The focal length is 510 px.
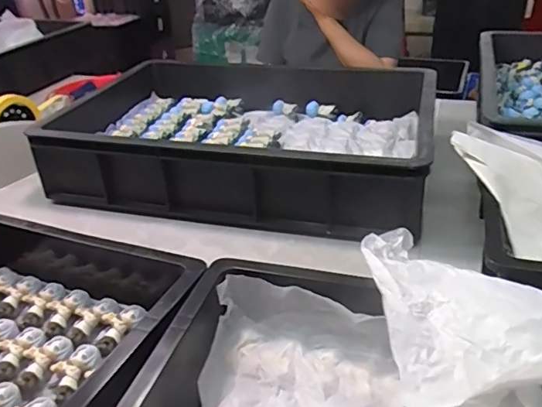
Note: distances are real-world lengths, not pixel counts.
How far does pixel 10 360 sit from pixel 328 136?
0.563 meters

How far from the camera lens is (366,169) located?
610mm

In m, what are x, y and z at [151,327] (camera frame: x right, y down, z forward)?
(-0.098, 0.101, 0.415)

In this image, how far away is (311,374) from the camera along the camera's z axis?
0.443 meters

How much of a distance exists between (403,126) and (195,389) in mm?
611

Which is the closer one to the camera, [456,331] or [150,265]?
[456,331]

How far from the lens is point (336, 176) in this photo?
0.630 meters

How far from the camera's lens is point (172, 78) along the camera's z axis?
1.013 metres

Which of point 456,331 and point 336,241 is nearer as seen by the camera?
point 456,331

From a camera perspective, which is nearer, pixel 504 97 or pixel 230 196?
pixel 230 196

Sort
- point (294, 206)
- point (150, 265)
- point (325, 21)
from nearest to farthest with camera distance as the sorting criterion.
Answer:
point (150, 265) → point (294, 206) → point (325, 21)

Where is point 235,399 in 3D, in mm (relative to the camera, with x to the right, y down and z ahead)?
(-29, 160, 416)

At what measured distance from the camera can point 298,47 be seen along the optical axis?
4.283ft

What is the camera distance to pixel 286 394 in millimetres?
424

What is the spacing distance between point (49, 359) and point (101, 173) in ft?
1.051

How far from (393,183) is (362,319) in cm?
21.4

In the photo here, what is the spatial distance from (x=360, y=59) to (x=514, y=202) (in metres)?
0.716

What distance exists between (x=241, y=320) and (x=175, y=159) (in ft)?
0.869

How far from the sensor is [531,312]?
371 millimetres

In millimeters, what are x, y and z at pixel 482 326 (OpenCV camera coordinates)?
(156, 90, 372)

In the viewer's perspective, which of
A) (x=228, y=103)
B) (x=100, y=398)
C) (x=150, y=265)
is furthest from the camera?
(x=228, y=103)

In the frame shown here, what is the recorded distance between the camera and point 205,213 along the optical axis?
721 millimetres

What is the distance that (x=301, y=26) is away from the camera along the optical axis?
4.263 feet
